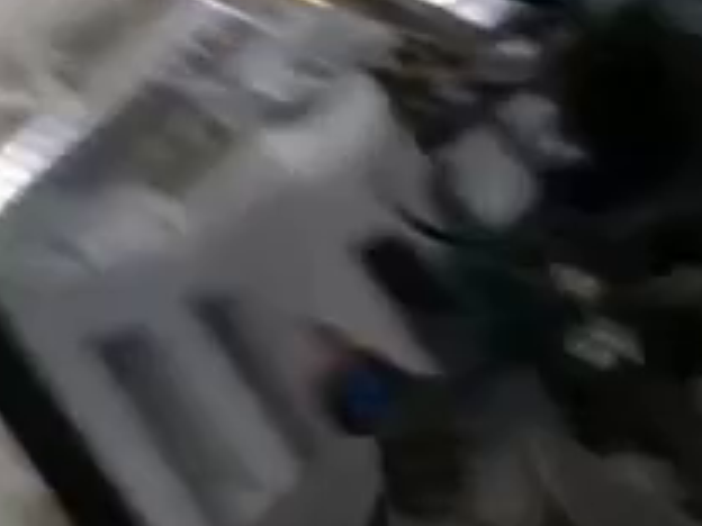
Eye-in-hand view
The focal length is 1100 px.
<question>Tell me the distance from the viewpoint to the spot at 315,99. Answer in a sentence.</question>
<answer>The depth of the spot at 315,99 is 5.60 m.</answer>
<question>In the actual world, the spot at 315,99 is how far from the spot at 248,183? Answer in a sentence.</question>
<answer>The spot at 248,183 lies at a distance from the spot at 315,99 of about 0.55 m.</answer>
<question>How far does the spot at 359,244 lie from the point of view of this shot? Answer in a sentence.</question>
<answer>The spot at 359,244 has a depth from the camera of 5.56 m.</answer>
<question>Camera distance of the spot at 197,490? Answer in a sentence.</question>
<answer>In camera coordinates, the spot at 197,490 has a depth of 5.66 m.</answer>
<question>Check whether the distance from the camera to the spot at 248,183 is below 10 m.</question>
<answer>Yes</answer>
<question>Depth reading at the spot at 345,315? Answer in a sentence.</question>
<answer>The spot at 345,315 appears at a camera distance of 5.55 m.</answer>
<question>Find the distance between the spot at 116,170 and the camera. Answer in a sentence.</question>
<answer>From where the picture was taken, the spot at 116,170 is about 5.68 m away.</answer>
